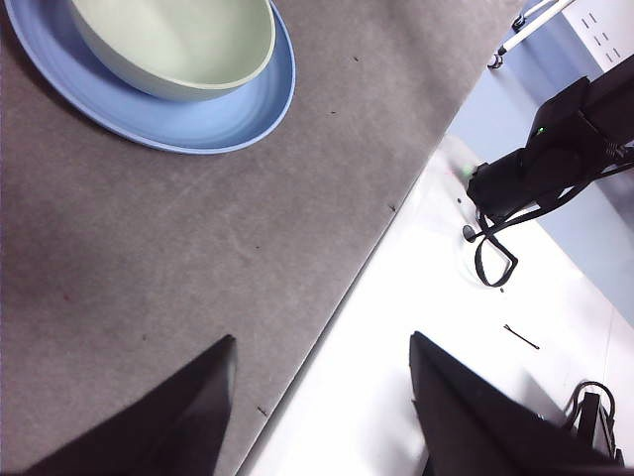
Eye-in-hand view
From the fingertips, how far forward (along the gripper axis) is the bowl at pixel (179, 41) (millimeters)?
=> 275 millimeters
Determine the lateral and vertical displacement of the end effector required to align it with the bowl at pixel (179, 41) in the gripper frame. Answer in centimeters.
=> Left 11.3 centimeters / up 9.2 centimeters
